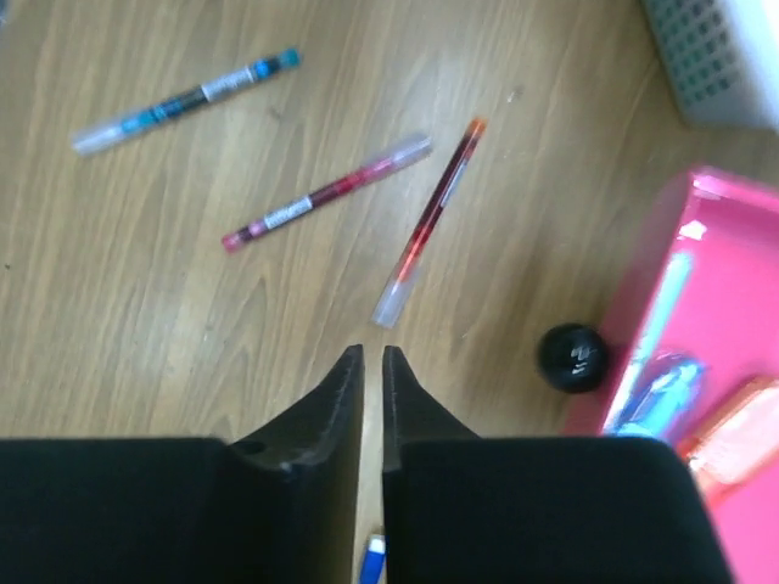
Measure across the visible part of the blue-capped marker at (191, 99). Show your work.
Physical size ≈ 14.3 cm
Edge pixels: (73, 147), (299, 57)
Size in pixels = √((299 - 73)² + (147 - 57)²) = 243 px
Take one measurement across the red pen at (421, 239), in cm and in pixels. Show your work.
Physical size ≈ 14.4 cm
Edge pixels: (381, 325), (479, 118)
Size in pixels = √((479 - 381)² + (325 - 118)²) = 229 px
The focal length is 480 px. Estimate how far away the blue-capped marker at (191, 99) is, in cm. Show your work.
Depth = focal length × physical size / size in pixels = 480 × 14.3 / 243 = 28.2 cm
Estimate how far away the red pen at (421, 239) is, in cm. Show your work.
Depth = focal length × physical size / size in pixels = 480 × 14.4 / 229 = 30.2 cm
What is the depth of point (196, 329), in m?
0.30
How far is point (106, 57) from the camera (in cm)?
28.1
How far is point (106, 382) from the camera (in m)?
0.29
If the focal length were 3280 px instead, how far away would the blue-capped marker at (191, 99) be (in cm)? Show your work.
Depth = focal length × physical size / size in pixels = 3280 × 14.3 / 243 = 193.0 cm
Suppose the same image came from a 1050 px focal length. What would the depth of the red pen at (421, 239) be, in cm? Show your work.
Depth = focal length × physical size / size in pixels = 1050 × 14.4 / 229 = 66.0 cm
